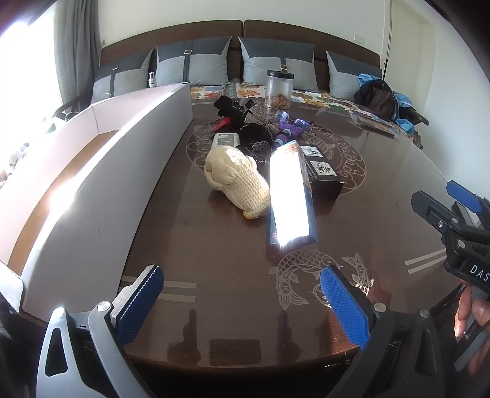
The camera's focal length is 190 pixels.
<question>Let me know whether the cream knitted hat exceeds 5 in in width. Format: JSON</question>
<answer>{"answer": false}</answer>
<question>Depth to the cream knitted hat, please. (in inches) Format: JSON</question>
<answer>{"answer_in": 8.1}</answer>
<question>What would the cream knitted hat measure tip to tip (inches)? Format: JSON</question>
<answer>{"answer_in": 3.7}</answer>
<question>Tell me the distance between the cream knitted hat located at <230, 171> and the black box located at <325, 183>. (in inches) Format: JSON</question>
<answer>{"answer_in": 4.6}</answer>
